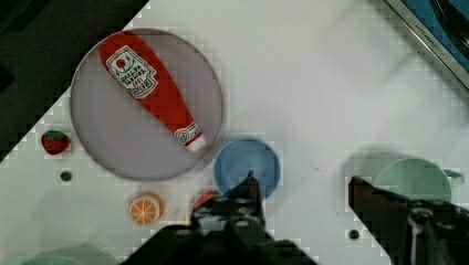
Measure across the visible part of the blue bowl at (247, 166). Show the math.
Physical size ~ 10.6 cm
Edge pixels: (214, 161), (280, 172)
Size in the image = sqrt((280 - 214)**2 + (172 - 161)**2) = 67 px
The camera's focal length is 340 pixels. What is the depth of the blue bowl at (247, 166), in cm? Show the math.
Distance from the camera = focal length * physical size / size in the image = 340 * 10.6 / 67 = 53.8 cm
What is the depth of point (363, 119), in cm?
55.7
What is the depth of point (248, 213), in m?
0.118
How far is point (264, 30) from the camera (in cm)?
55.0
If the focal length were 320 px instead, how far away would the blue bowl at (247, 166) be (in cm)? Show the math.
Distance from the camera = focal length * physical size / size in the image = 320 * 10.6 / 67 = 50.6 cm
